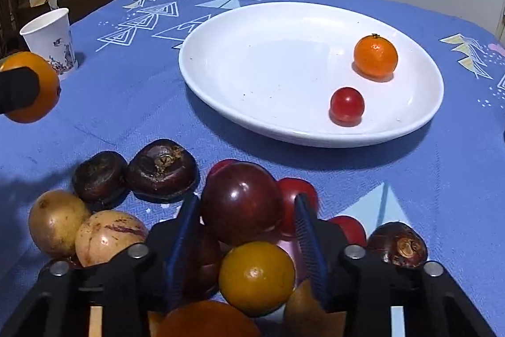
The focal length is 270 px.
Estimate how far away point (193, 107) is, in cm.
24.0
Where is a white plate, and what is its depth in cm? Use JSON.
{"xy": [269, 65], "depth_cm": 27.5}
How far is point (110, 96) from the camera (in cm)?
26.3
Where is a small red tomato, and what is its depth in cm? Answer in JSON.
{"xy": [346, 103], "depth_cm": 19.5}
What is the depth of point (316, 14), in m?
0.332
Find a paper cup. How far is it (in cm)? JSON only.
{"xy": [48, 37], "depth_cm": 25.1}
